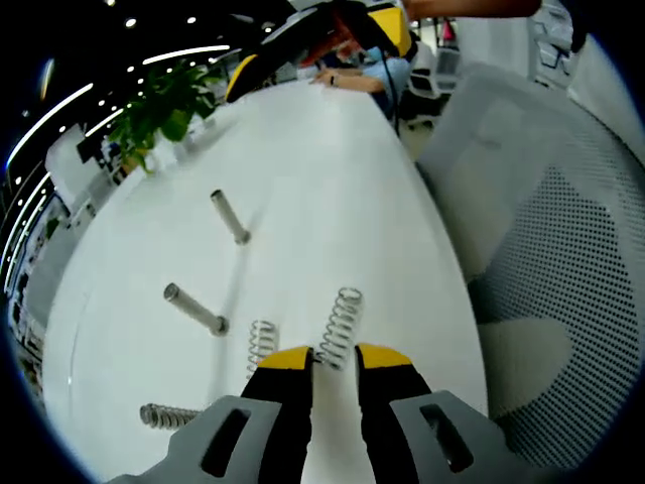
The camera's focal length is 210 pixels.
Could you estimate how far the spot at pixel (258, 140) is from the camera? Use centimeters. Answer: About 38.1 cm
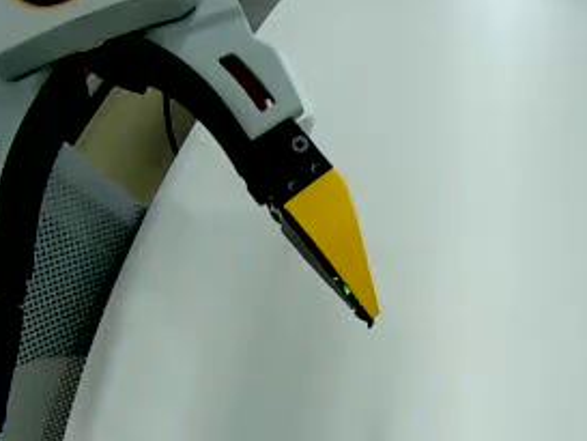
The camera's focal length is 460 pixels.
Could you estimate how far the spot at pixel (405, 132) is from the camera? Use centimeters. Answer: About 30.2 cm
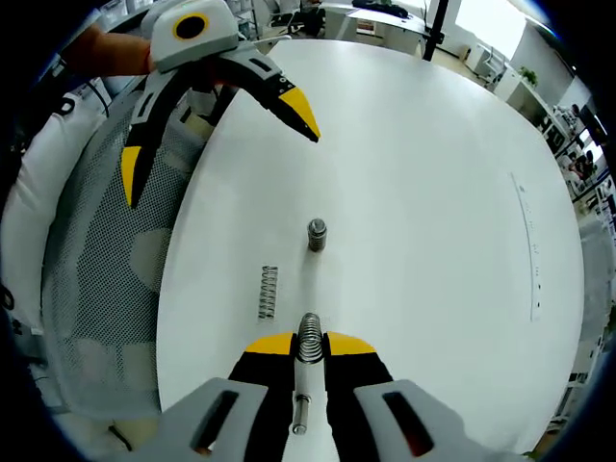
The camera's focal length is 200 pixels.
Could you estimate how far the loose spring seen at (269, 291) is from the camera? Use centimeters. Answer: About 19.6 cm
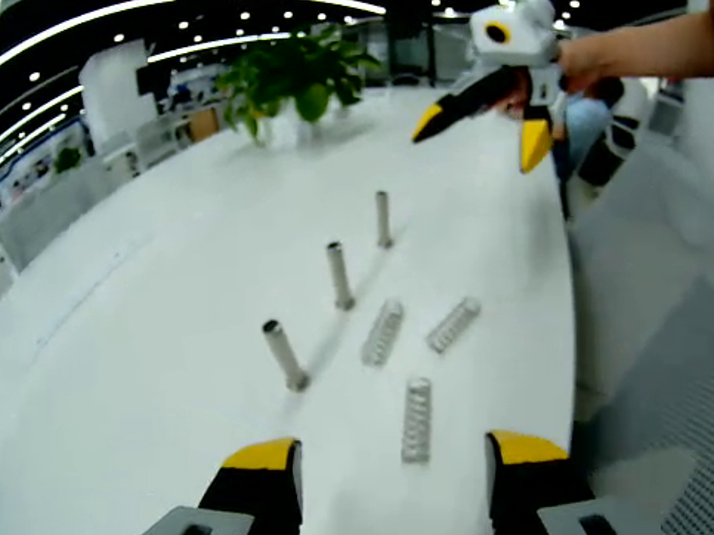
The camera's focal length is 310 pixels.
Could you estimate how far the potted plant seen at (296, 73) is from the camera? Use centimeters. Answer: About 55.0 cm
